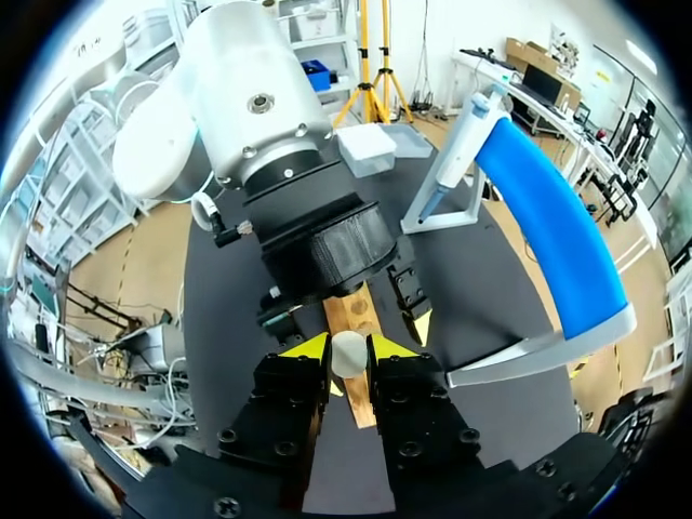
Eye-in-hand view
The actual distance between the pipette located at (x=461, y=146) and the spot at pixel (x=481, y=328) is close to 28.1 cm.
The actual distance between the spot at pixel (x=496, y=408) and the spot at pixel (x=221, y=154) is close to 46.2 cm.
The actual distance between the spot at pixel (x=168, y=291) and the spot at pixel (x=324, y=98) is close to 209.8 cm.
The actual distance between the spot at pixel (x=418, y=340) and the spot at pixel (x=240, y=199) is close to 50.4 cm.
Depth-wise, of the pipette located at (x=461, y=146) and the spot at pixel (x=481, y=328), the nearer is the pipette located at (x=461, y=146).
